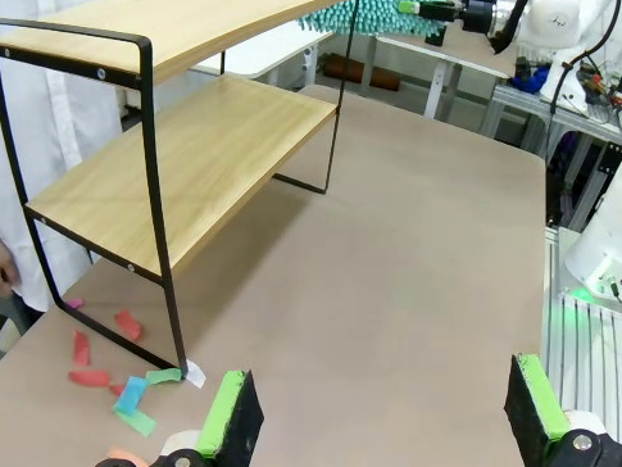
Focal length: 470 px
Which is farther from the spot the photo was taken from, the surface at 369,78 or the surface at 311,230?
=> the surface at 369,78
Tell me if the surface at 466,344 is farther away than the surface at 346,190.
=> no
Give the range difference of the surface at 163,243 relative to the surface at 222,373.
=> about -14.4 centimeters
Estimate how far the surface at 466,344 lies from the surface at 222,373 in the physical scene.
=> about 30.4 centimeters
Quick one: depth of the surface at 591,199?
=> about 190.0 centimeters
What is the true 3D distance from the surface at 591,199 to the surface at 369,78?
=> about 173.0 centimeters
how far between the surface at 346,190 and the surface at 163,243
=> about 47.4 centimeters
